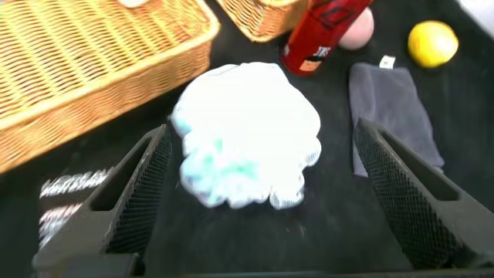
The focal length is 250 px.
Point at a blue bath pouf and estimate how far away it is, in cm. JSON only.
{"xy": [247, 135], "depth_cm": 19.9}
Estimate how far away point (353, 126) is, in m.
0.346
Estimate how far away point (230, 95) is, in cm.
21.0
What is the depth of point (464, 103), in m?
0.429
